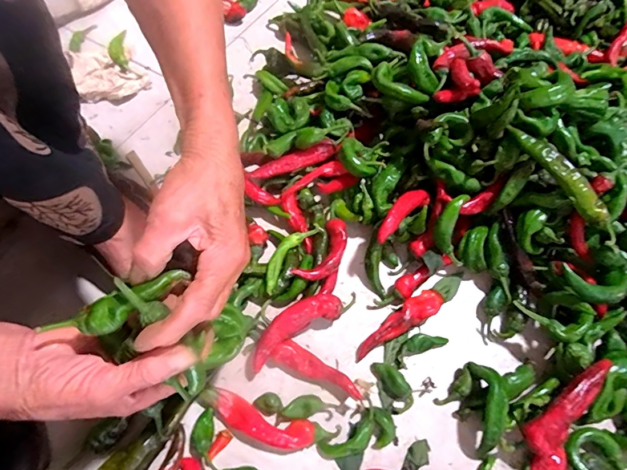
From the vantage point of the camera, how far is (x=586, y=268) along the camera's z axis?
0.42 m

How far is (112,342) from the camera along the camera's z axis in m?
0.30

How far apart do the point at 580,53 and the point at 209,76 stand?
57.1 centimetres

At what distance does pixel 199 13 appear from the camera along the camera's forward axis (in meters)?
0.28

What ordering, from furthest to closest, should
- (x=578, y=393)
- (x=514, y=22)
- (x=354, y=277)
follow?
(x=514, y=22), (x=354, y=277), (x=578, y=393)

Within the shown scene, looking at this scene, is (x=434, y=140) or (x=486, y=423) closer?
(x=486, y=423)

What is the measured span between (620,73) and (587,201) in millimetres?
227

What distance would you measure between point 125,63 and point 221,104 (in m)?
0.42

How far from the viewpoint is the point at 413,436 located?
389 mm

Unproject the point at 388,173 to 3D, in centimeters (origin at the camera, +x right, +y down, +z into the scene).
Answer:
(8.9, -7.3, 45.7)

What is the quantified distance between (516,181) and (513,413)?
23.9cm

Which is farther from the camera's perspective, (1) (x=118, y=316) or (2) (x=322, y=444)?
(2) (x=322, y=444)

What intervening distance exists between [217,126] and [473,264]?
1.077 ft

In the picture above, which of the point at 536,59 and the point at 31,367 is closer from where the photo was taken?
the point at 31,367

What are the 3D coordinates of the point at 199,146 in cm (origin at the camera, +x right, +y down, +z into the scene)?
(-7.8, -6.1, 26.5)

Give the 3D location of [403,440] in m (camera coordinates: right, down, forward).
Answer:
(0.090, 0.207, 0.387)

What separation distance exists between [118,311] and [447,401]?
329 millimetres

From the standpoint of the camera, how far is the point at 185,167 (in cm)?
25.9

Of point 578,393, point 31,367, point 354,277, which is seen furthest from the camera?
point 354,277

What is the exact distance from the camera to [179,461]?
0.36 meters

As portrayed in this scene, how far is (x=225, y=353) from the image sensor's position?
338 mm

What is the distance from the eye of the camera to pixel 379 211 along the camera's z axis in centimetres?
45.5

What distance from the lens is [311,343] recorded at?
43.0cm
